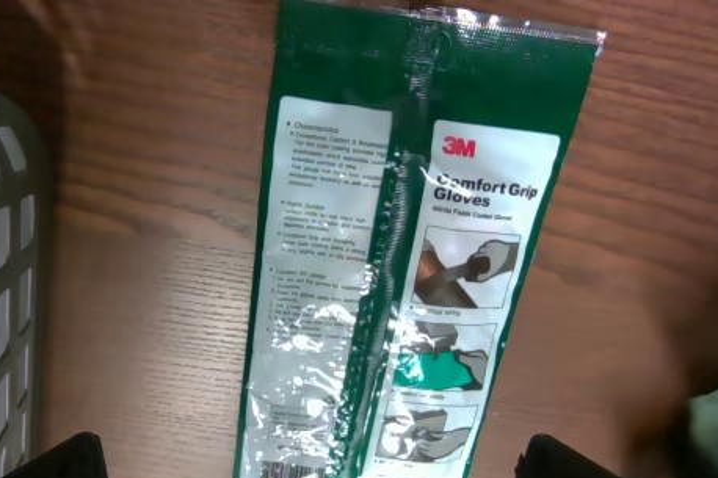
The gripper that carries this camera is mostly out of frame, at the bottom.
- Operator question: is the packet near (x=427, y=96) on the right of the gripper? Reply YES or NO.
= YES
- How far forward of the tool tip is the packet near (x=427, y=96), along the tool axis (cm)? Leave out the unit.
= 17
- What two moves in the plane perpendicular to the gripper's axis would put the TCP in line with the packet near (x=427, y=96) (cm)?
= right: 5, then up: 5
